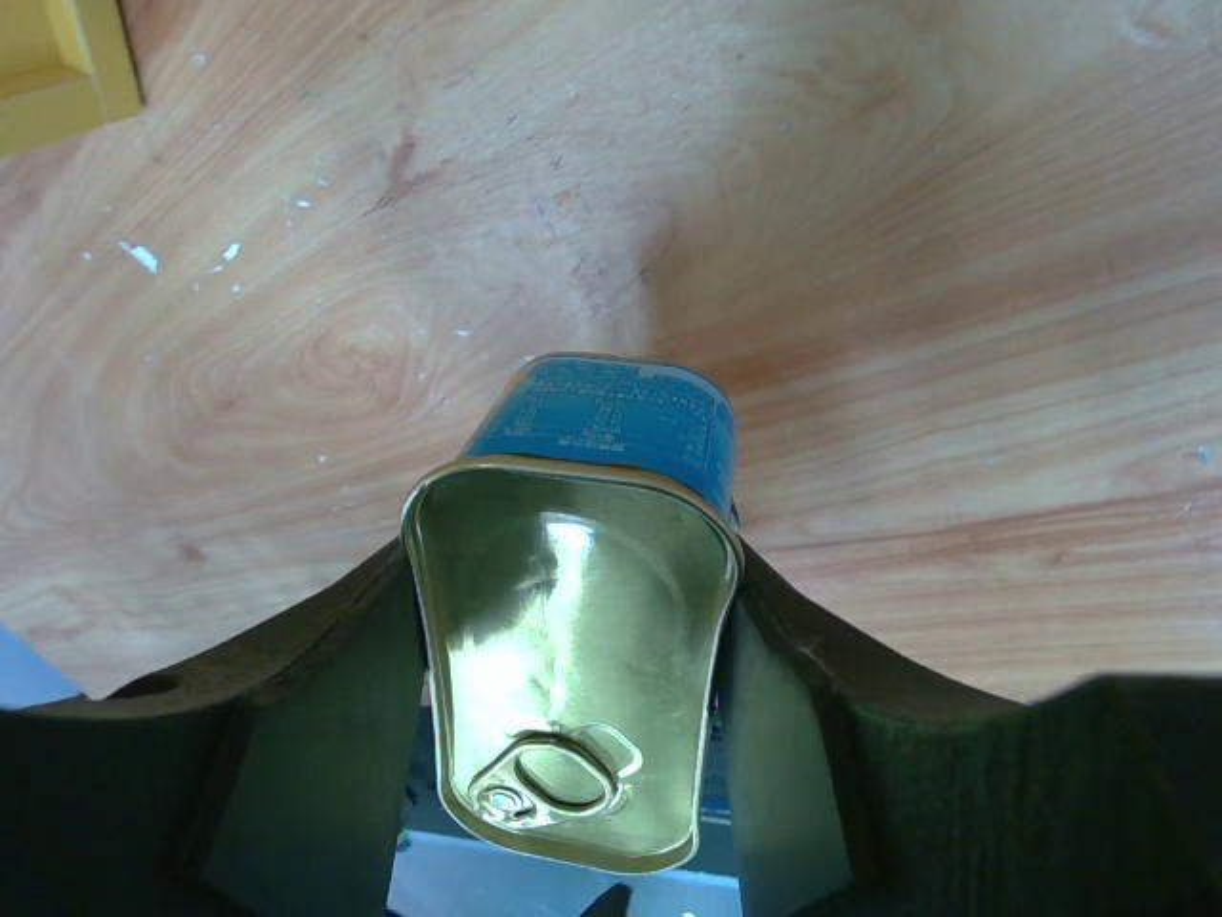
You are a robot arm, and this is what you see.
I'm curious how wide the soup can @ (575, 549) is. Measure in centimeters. Maybe 5.1 cm.
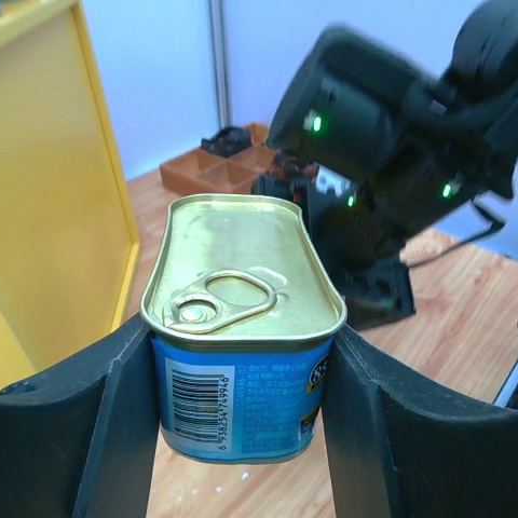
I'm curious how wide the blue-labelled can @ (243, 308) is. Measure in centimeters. Maybe 4.6 cm.
